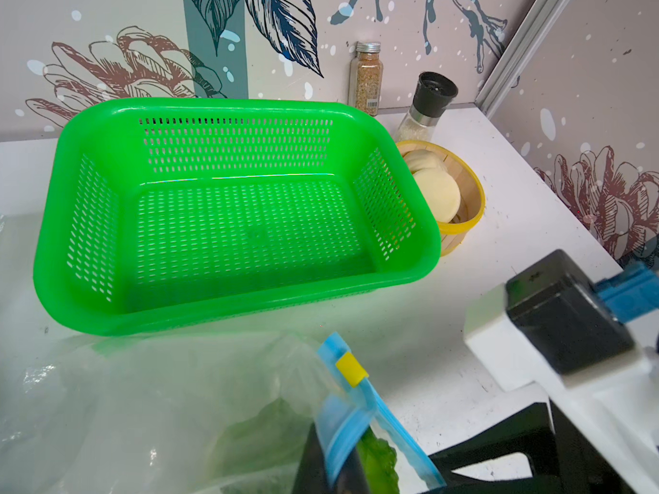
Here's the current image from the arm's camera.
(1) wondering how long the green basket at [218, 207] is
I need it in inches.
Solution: 14.8 inches
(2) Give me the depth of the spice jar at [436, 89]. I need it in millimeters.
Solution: 478 millimeters
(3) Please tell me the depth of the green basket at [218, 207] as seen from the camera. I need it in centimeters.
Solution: 43.5 centimeters
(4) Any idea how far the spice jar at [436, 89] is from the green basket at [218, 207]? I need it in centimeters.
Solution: 35.3 centimeters
